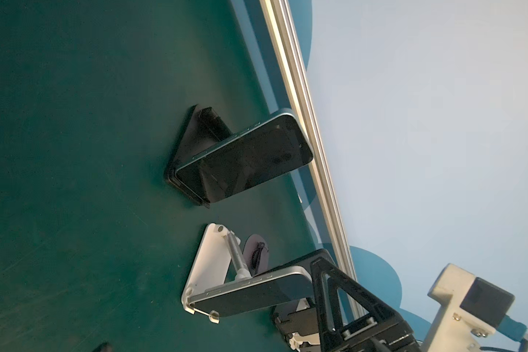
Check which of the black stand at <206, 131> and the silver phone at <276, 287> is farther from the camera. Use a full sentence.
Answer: Between the black stand at <206, 131> and the silver phone at <276, 287>, the one lying at greater depth is the black stand.
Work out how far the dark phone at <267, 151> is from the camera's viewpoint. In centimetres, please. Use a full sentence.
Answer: Relative to the camera, the dark phone at <267, 151> sits at a depth of 25 centimetres.
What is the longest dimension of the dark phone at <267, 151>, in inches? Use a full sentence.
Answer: The real-world length of the dark phone at <267, 151> comes to approximately 6 inches.
